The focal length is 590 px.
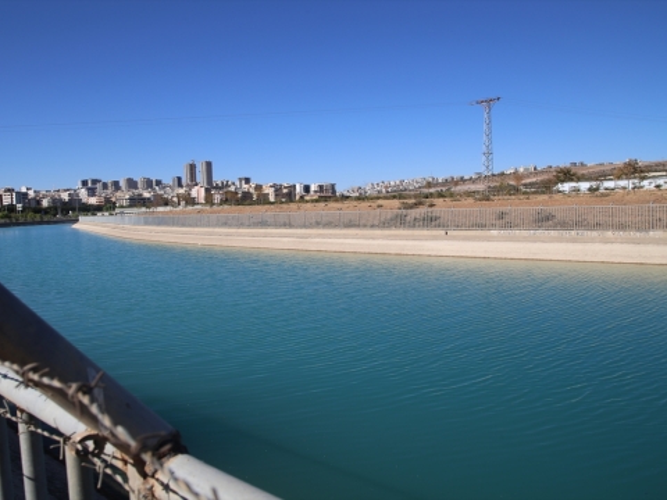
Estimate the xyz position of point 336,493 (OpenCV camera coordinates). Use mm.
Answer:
(32, 2665, 6433)

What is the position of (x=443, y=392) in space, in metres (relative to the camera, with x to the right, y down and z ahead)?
(1.77, 2.30, 9.65)

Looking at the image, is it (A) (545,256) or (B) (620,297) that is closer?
(B) (620,297)

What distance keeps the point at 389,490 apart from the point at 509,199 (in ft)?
182

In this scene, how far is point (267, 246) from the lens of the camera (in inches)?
1545

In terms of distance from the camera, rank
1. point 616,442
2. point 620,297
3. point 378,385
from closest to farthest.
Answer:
point 616,442 < point 378,385 < point 620,297

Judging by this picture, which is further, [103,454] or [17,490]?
[17,490]

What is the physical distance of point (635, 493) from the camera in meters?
6.55

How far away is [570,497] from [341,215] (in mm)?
35269

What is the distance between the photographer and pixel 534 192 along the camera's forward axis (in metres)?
69.7

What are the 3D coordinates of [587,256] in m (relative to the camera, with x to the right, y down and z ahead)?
(11.13, 0.28, 26.85)

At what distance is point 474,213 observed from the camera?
34.4m

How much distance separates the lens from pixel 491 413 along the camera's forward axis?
875 cm

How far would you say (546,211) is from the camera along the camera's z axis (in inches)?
1352

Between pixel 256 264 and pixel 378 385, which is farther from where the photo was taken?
pixel 256 264

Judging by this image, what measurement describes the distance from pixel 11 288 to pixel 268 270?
10.8 m

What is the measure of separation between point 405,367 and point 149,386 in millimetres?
4606

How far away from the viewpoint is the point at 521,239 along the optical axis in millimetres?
29004

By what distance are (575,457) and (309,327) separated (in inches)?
308

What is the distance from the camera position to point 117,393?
1404 millimetres

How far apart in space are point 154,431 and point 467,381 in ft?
30.6

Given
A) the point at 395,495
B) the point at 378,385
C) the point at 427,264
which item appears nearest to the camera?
the point at 395,495

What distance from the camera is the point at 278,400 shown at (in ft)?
30.0
